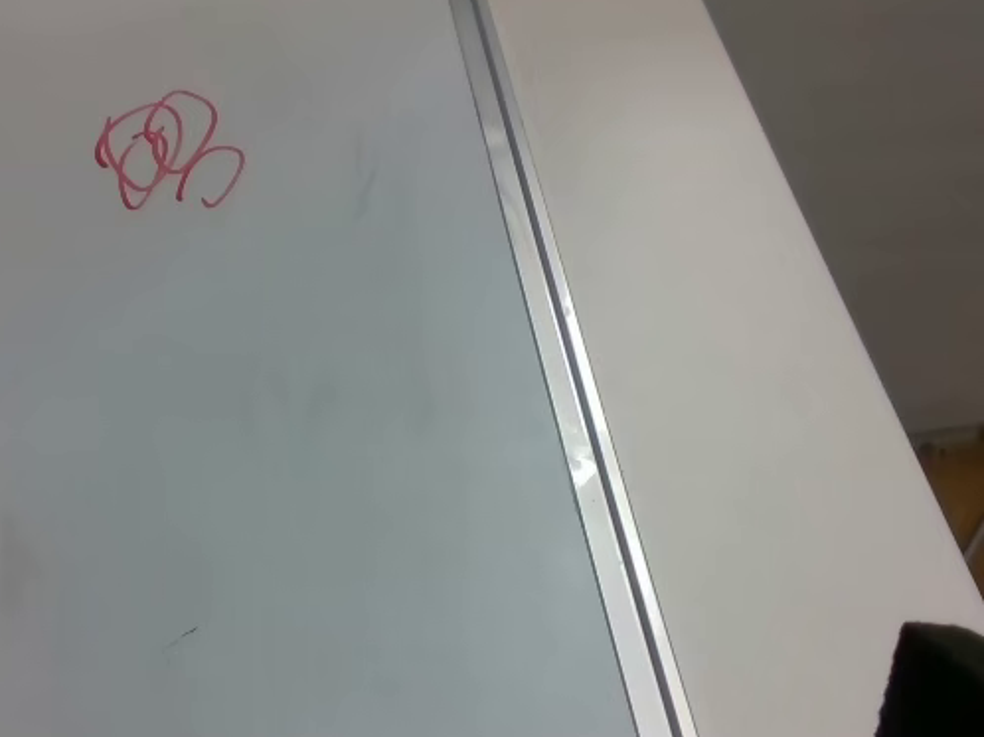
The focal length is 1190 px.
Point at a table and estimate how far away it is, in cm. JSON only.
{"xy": [706, 370], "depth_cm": 47.8}
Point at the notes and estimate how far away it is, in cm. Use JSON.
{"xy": [168, 151], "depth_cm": 57.4}
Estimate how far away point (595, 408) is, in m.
0.470
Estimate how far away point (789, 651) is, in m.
0.403
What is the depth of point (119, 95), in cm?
60.2
